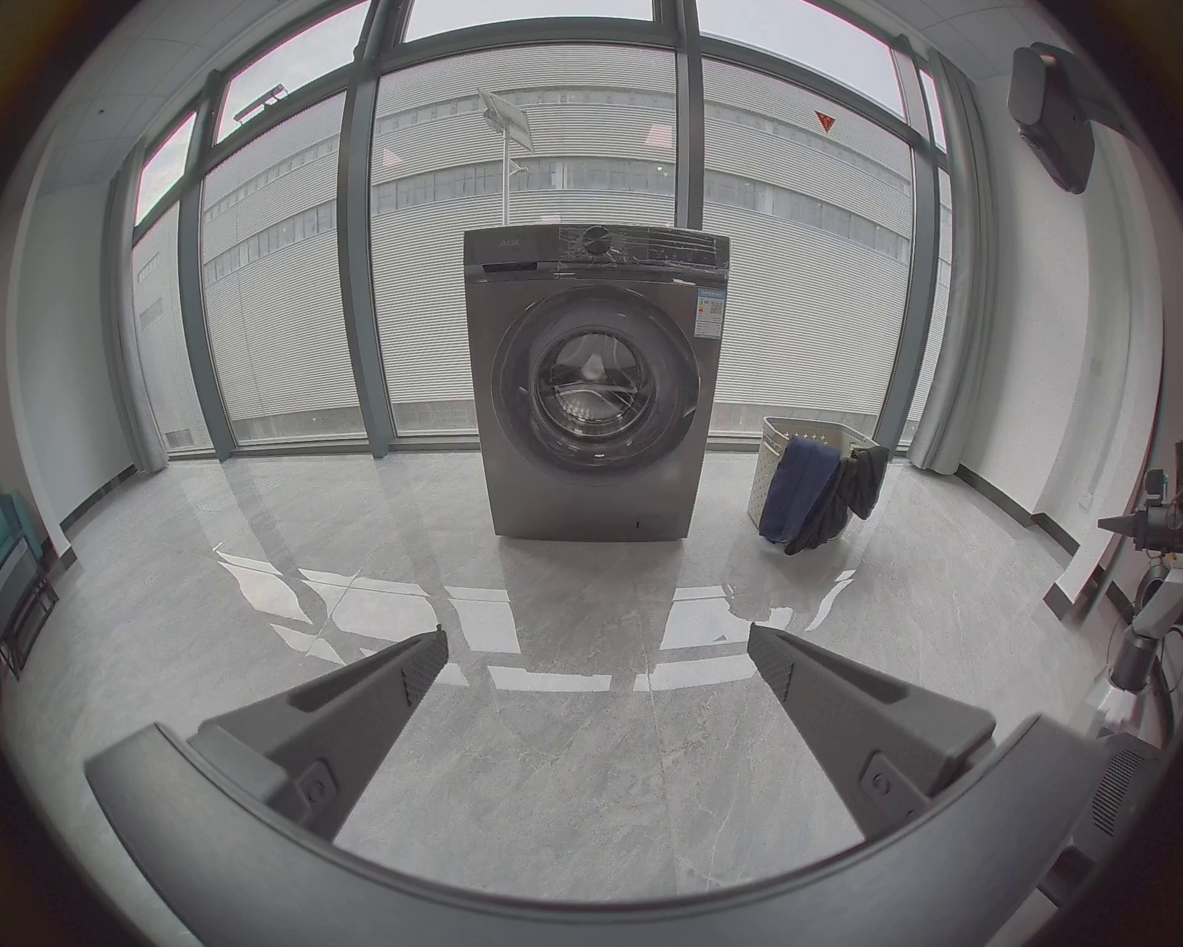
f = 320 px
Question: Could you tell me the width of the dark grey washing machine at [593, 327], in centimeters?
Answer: 58.2 centimeters

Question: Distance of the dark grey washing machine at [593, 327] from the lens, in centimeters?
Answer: 68.0 centimeters

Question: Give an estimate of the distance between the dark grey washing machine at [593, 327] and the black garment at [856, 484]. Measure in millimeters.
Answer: 887 millimeters

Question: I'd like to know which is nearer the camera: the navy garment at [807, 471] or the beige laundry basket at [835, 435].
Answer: the navy garment

